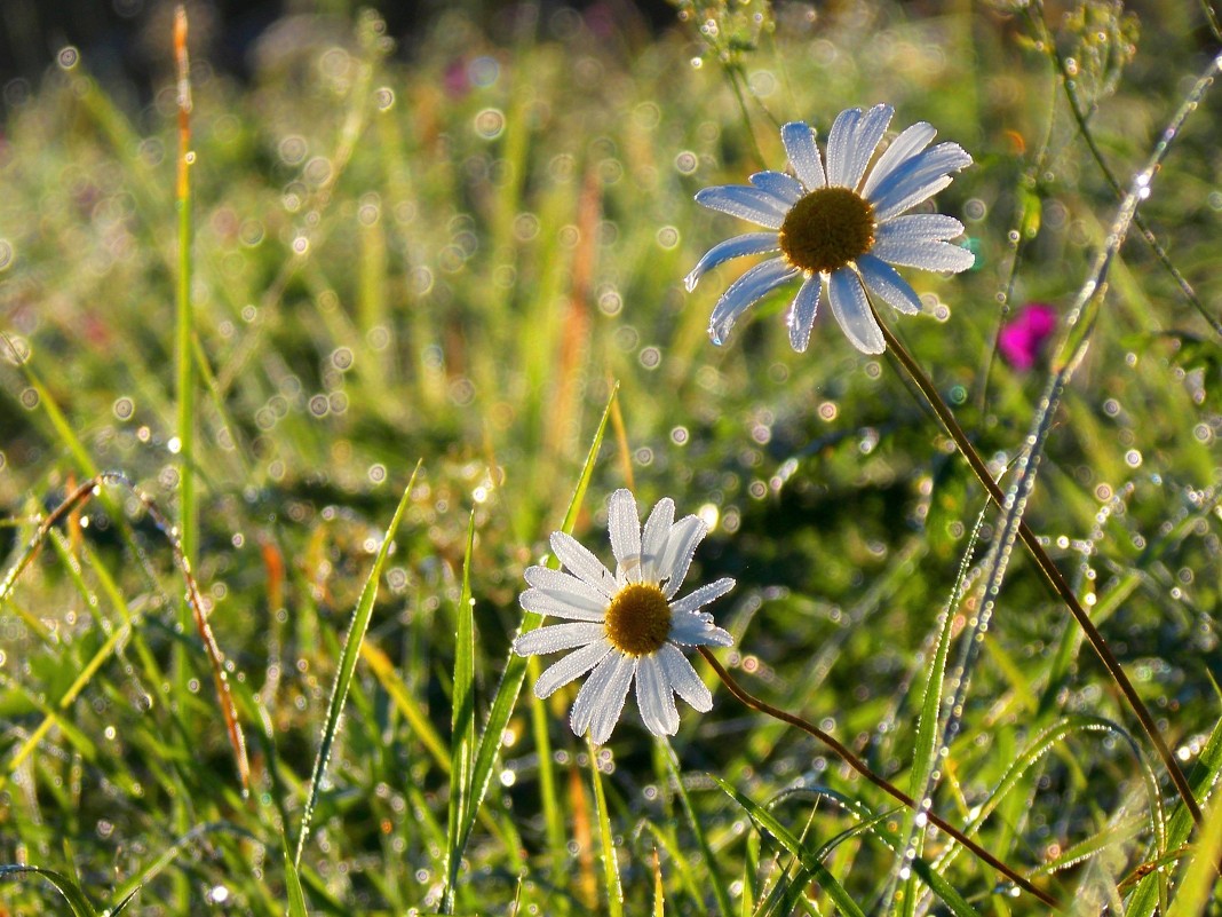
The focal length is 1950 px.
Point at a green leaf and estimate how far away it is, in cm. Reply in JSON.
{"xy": [520, 663], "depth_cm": 31.4}
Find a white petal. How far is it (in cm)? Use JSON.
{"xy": [923, 254], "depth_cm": 27.1}
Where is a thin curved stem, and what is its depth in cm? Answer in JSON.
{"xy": [1044, 567], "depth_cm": 27.3}
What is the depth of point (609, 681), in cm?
28.5
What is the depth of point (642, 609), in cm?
28.3
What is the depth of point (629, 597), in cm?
28.5
